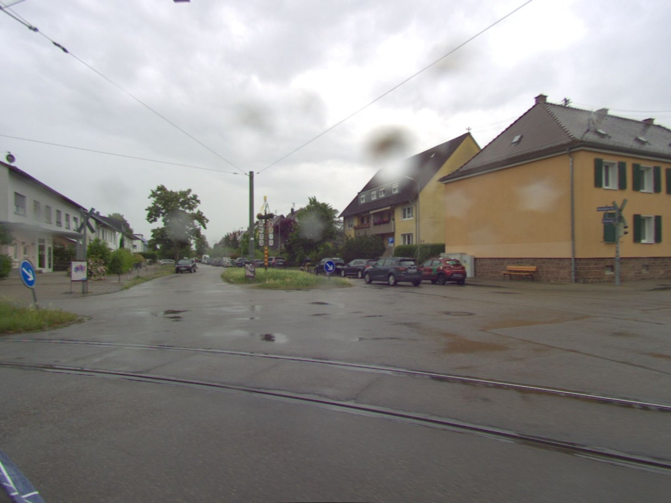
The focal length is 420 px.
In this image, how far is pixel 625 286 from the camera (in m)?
20.0

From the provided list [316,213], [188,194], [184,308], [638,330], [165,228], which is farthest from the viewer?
[188,194]

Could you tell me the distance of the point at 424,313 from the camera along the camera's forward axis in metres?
10.5

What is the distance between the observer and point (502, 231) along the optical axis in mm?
25332

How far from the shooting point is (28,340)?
757 centimetres

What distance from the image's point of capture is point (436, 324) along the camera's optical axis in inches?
357

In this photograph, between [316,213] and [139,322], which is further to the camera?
[316,213]

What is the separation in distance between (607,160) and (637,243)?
15.8ft

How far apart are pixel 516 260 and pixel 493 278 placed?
208 centimetres

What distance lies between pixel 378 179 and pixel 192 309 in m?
47.6

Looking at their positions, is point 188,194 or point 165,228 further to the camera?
point 188,194

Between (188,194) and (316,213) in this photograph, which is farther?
(188,194)

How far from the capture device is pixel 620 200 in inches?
870

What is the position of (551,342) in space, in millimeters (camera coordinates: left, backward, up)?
(-11412, -22306, -4659)

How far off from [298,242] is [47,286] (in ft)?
105

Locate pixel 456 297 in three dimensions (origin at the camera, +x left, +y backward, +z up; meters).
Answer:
(-4.31, -15.06, -1.61)

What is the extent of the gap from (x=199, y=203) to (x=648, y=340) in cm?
6444

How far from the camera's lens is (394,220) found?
145ft

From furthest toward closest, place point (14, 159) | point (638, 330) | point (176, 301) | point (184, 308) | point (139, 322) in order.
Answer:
point (14, 159) > point (176, 301) > point (184, 308) > point (139, 322) > point (638, 330)

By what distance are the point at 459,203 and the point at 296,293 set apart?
15536 mm

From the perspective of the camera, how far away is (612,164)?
2224 centimetres

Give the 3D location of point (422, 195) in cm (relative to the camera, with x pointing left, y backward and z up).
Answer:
(-838, -4021, 522)

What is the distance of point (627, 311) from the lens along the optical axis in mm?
10510
